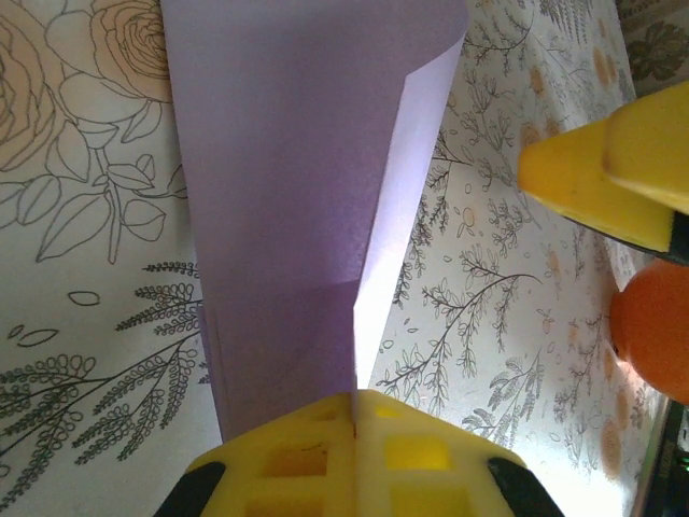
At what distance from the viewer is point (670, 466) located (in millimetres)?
345

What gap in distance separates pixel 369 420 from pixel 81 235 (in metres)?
0.07

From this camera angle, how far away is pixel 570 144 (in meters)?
0.15

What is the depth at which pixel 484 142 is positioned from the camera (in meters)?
0.21

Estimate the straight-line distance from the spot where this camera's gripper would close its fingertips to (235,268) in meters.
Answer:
0.04

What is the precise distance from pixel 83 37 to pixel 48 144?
0.085 feet

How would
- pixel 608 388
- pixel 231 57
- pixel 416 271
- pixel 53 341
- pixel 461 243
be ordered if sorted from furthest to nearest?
pixel 608 388, pixel 461 243, pixel 416 271, pixel 231 57, pixel 53 341

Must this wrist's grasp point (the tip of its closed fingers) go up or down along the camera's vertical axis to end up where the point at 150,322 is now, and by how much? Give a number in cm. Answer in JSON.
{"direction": "up", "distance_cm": 2.0}

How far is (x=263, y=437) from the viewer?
0.07 m

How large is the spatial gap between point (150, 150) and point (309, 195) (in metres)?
0.04

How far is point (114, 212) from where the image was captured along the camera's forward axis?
89mm

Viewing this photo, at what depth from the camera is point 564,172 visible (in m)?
0.15

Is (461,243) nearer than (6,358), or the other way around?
(6,358)

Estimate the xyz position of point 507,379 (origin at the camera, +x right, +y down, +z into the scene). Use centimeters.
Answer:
(7.5, 5.6, 19.5)

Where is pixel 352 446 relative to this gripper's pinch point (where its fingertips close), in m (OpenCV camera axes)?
(-0.001, -0.004, -0.026)

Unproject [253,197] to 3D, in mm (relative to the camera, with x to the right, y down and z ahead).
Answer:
(-24, -16, 106)

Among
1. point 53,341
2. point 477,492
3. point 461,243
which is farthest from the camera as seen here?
point 461,243

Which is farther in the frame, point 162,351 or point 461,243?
point 461,243

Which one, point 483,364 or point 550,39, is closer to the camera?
point 483,364

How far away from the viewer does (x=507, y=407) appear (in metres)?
0.19

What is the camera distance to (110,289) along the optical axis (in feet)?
0.28

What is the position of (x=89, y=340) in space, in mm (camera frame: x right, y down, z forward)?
(-52, 16, 83)

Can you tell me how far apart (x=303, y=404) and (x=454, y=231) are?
0.11 m

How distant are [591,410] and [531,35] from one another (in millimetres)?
247

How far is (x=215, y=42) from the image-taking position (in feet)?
0.35

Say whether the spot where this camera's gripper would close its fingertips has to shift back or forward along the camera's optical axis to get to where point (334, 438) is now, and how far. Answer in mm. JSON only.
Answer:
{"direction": "back", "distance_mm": 23}

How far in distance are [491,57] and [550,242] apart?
11.2cm
